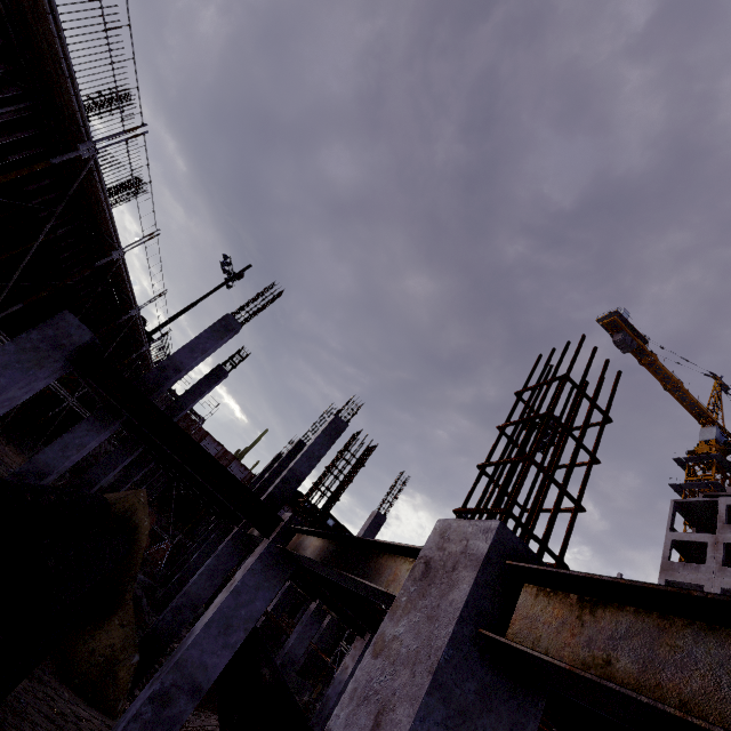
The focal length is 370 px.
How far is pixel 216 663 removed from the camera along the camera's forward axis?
17.1ft

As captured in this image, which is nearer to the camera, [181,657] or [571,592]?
[571,592]

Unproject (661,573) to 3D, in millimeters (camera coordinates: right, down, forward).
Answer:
(26862, 18892, 33125)

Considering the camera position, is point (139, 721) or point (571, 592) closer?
point (571, 592)

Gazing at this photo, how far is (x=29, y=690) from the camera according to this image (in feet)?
18.8

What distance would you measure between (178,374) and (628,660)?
11710 mm

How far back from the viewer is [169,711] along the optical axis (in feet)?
15.9

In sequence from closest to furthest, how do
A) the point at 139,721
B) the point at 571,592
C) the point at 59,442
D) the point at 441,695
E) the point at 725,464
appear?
the point at 441,695 < the point at 571,592 < the point at 139,721 < the point at 59,442 < the point at 725,464

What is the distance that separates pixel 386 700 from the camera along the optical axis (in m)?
1.71

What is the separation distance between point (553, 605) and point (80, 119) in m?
11.1

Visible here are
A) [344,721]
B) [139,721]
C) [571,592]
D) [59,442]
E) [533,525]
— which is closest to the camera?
[571,592]

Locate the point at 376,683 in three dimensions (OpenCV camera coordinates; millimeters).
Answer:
(55, 1598, 1836)

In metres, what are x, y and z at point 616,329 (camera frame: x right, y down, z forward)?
(36.48, -5.24, 53.19)

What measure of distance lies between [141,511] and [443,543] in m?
11.5

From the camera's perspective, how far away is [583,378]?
2.84m

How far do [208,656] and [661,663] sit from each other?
597 centimetres

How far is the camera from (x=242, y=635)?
214 inches

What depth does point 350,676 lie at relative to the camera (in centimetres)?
1013

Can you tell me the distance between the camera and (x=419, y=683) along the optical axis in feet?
5.36

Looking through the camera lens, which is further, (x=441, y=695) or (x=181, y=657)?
(x=181, y=657)

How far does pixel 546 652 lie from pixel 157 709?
578cm

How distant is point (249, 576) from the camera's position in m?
5.72

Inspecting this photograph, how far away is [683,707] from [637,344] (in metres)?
64.2
